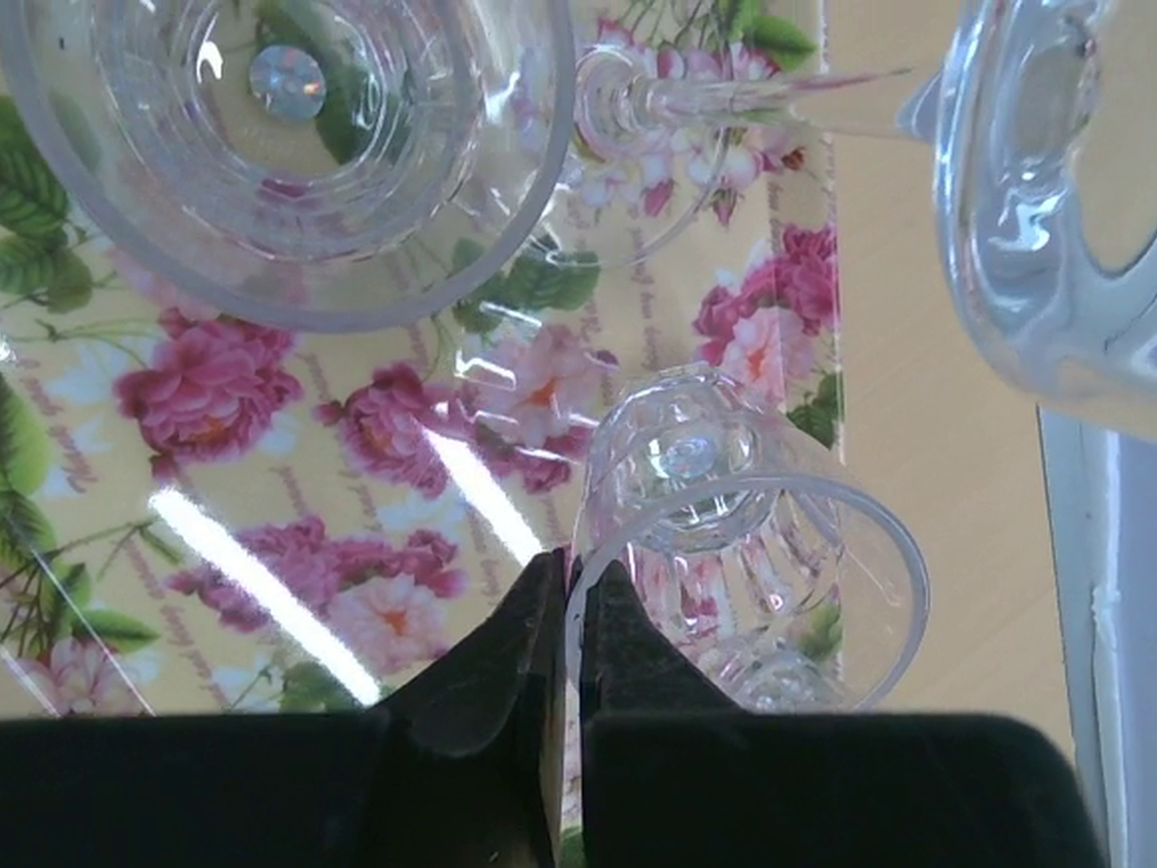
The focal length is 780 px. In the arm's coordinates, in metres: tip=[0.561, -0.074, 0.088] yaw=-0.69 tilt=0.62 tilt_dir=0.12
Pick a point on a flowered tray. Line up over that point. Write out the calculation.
Flowered tray: at (235, 516)
Where the gripper would land: (481, 459)
Gap right in the image ≈ -0.059 m
Gap up in the image ≈ -0.004 m
Image right, in the arm's axes = (cos(yaw), sin(yaw)) = (cos(-0.69), sin(-0.69)) = (0.771, -0.637)
Image up, in the arm's axes = (-sin(yaw), cos(yaw)) = (0.637, 0.771)
Move = gap right · image right + gap up · image up = -0.059 · (0.771, -0.637) + (-0.004) · (0.637, 0.771) = (-0.048, 0.034) m
Target = tip + move = (0.561, -0.074) + (-0.048, 0.034) = (0.513, -0.040) m
Distance to move = √((-0.048)² + 0.034²) = 0.059 m
Lined up to begin with (within 0.02 m)? 0.059 ≥ 0.02, so no
